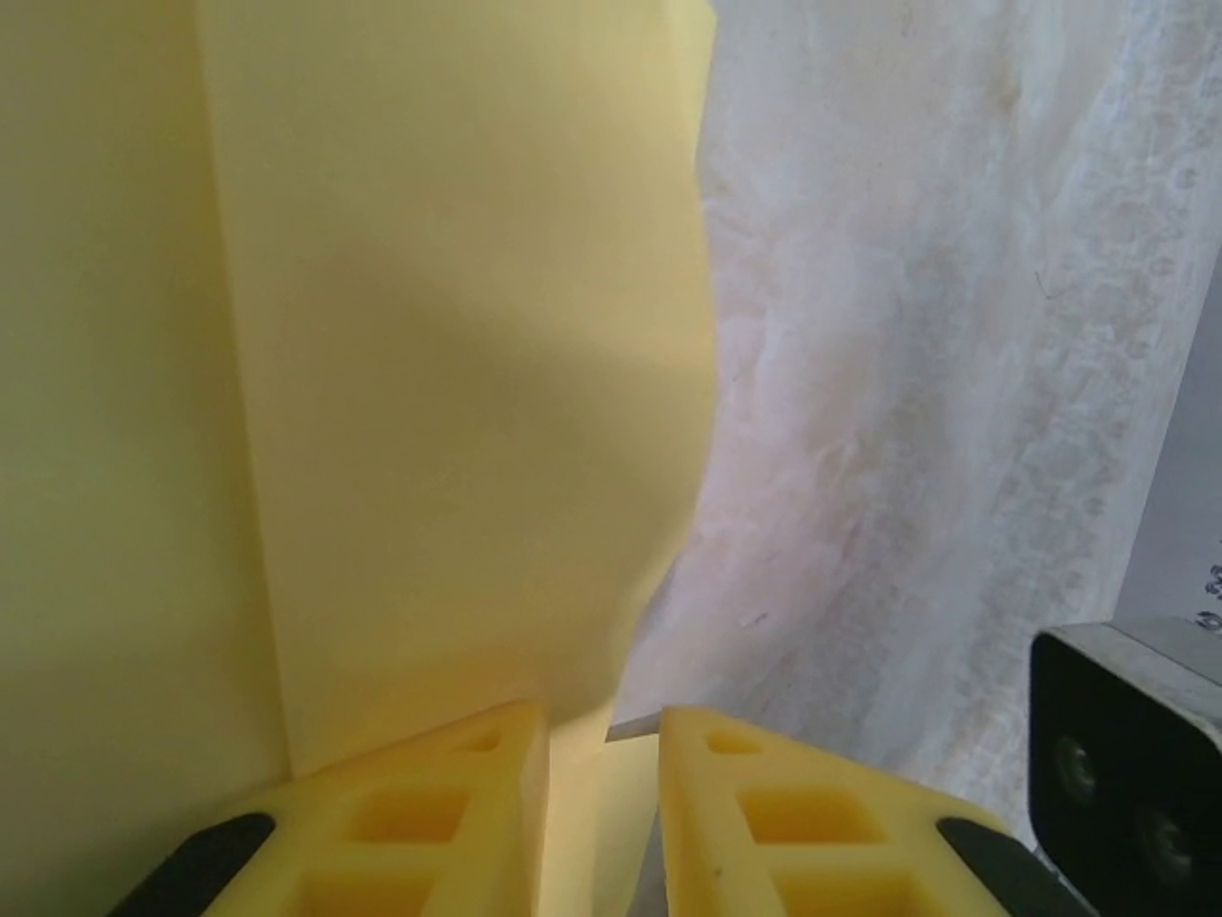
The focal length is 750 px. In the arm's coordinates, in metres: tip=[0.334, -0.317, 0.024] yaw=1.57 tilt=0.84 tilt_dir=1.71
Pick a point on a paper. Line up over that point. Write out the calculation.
Paper: at (461, 383)
Going straight down, the gripper lands at: (564, 714)
Error right in the picture ≈ -0.013 m
Error up in the picture ≈ 0.046 m
Picture right, in the arm's axes = (cos(yaw), sin(yaw)) = (cos(1.57), sin(1.57)) = (0.001, 1.000)
Picture up, in the arm's axes = (-sin(yaw), cos(yaw)) = (-1.000, 0.001)
Move = error right * picture right + error up * picture up = -0.013 * (0.001, 1.000) + 0.046 * (-1.000, 0.001) = (-0.046, -0.013) m
New position = tip + move = (0.334, -0.317) + (-0.046, -0.013) = (0.288, -0.330) m
Distance to move = sqrt((-0.046)^2 + (-0.013)^2) = 0.048 m
Lined up to begin with (within 0.02 m)? 0.048 >= 0.02, so no
